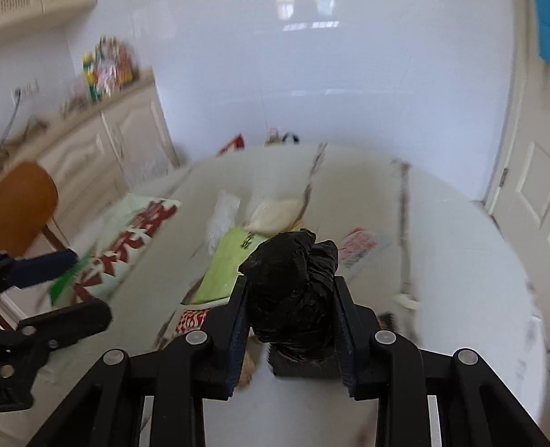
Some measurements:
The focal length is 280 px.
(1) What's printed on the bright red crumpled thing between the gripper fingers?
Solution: The crumpled thing between the fingers is black, not red, and no print is visible on it.
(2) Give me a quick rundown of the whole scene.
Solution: A black gripper is in front of a pale table scattered with wrappers and other small items, with a crumpled black item between its fingers. Behind the table there's a plain light wall, with pale cabinets and a cluttered counter on the left.
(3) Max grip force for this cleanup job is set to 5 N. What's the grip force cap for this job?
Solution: The grip force cap is 5 N.
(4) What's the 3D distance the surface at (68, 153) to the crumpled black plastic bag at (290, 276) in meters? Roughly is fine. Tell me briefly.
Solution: Best guess: 0.91 meters.
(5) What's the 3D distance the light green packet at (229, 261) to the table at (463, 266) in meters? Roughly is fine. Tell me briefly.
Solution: They're about 0.19 meters apart.
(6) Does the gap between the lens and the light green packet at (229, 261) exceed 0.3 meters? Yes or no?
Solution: no
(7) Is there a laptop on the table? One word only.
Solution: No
